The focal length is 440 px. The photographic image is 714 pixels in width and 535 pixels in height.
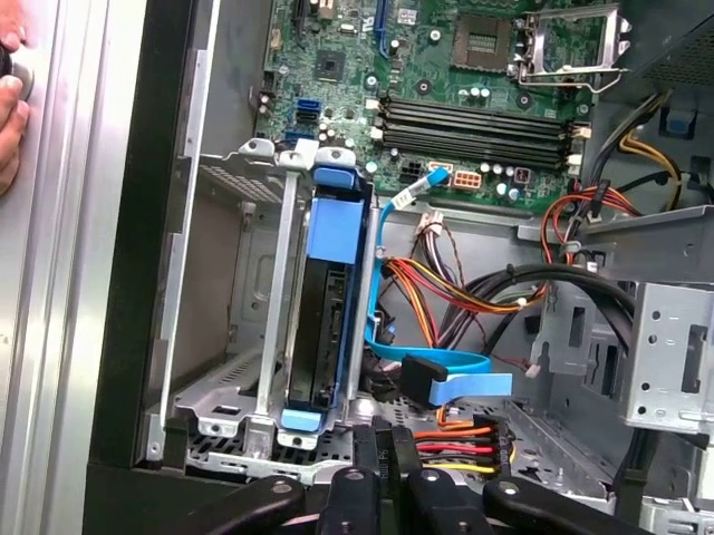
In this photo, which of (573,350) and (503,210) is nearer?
(573,350)

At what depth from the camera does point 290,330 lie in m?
0.198

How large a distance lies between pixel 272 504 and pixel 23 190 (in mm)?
377

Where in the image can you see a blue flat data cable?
(446, 380)

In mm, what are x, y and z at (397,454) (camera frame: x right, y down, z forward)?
(12, 52, 126)

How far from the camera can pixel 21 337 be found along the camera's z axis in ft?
1.160

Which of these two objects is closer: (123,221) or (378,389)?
(123,221)

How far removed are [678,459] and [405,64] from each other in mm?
294

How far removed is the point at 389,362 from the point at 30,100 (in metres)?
0.350

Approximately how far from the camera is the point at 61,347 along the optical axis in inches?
13.92

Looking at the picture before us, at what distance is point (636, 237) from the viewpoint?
0.247 m

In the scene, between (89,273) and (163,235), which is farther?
(89,273)

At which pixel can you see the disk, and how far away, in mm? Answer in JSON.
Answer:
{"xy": [335, 234], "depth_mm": 190}

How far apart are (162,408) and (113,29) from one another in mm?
323

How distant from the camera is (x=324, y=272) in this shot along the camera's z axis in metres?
0.194

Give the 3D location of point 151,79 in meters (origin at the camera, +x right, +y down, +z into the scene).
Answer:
(-0.082, -0.077, 0.174)

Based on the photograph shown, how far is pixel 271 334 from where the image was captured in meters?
0.194

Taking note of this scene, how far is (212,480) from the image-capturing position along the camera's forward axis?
17.7 centimetres

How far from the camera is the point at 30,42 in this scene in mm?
349
